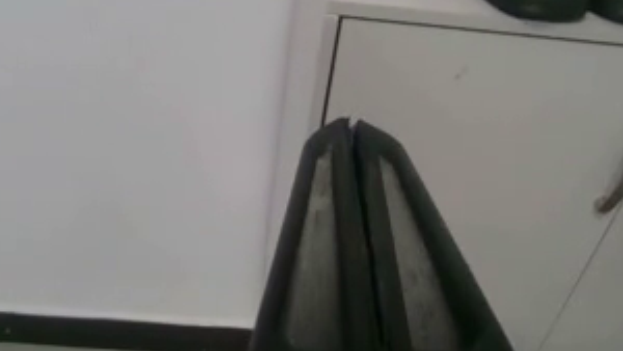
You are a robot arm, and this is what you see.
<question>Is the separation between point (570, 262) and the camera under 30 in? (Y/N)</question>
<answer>Y</answer>
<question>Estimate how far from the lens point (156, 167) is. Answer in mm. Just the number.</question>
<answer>692</answer>
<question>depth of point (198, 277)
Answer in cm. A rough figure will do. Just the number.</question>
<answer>80</answer>
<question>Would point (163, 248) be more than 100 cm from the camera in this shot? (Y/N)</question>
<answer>N</answer>
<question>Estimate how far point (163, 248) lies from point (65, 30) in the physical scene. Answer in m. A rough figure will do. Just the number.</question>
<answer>0.27</answer>
